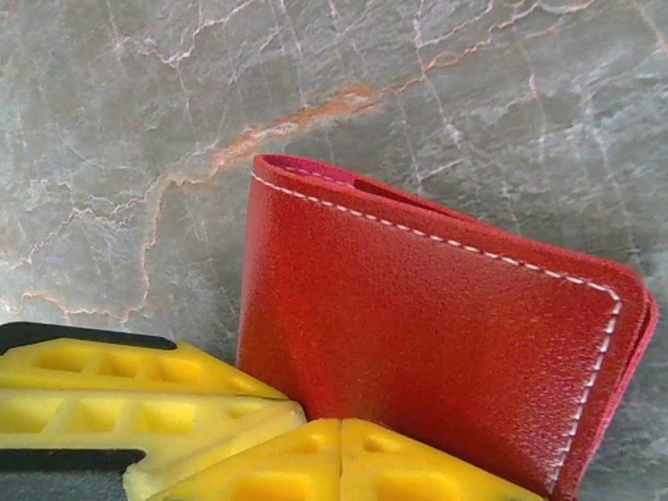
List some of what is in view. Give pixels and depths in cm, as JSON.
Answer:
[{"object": "card holder", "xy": [432, 321], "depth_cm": 8.4}]

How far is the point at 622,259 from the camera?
0.080 metres

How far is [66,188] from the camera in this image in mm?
183

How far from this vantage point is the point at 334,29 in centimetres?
10.5

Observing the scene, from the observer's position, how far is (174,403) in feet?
0.327

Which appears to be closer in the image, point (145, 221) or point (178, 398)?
point (178, 398)

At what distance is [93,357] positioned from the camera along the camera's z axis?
0.375 ft

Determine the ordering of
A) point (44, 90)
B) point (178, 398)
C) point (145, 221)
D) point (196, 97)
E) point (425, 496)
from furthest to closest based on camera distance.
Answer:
point (44, 90) → point (145, 221) → point (196, 97) → point (178, 398) → point (425, 496)

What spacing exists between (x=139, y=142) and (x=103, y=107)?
0.020m

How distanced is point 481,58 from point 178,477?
0.085m

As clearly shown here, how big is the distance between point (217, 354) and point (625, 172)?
113mm

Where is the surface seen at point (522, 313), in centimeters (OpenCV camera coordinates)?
(2.8, 0.9, 7.5)

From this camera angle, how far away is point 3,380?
100 millimetres

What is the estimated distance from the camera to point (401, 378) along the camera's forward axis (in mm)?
90

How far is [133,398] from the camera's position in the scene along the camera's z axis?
9.9cm

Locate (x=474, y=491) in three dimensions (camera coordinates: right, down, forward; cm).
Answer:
(1.8, 3.1, 6.6)

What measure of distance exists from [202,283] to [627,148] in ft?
0.361

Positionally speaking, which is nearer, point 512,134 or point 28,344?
point 512,134
